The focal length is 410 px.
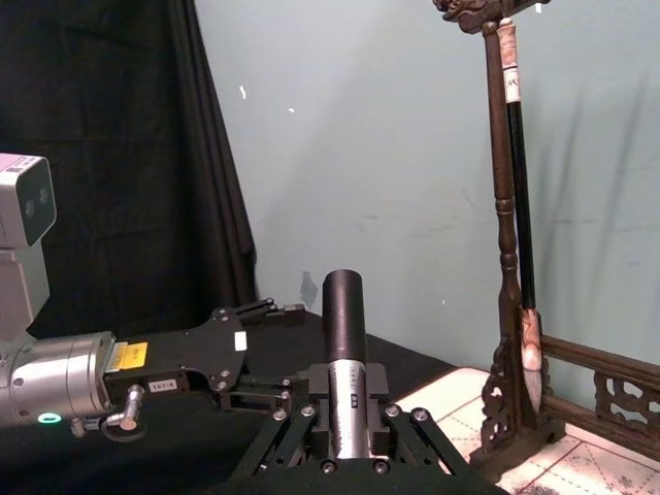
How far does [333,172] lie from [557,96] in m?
0.337

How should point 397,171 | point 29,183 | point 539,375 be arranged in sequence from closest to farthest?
point 29,183, point 539,375, point 397,171

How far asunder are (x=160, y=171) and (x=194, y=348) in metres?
0.624

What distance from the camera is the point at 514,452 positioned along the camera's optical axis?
1.017 feet

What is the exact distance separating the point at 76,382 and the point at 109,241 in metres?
0.572

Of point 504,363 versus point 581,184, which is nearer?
point 504,363

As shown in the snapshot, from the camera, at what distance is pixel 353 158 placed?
58.1 cm

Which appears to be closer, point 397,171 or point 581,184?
point 581,184

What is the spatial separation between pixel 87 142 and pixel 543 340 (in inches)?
31.43

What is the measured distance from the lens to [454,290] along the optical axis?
481 mm

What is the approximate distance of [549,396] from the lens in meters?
0.296

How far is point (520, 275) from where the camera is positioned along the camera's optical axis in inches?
11.37

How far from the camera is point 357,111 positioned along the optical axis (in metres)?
0.555

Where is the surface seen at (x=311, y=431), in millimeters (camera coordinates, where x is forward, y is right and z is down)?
(141, -5, 64)

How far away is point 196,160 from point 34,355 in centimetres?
62.6

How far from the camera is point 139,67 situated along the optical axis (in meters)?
0.800

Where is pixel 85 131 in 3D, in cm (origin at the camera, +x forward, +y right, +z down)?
(74.3, -44.8, -21.5)

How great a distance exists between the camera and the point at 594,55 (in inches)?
12.47

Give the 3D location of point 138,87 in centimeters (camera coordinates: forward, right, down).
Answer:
(79.9, -37.5, -31.9)

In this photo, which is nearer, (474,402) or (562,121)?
(562,121)

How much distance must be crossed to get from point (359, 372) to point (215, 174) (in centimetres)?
75.8

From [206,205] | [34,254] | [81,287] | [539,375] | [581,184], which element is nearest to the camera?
[34,254]

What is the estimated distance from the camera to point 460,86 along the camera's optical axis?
1.385 ft
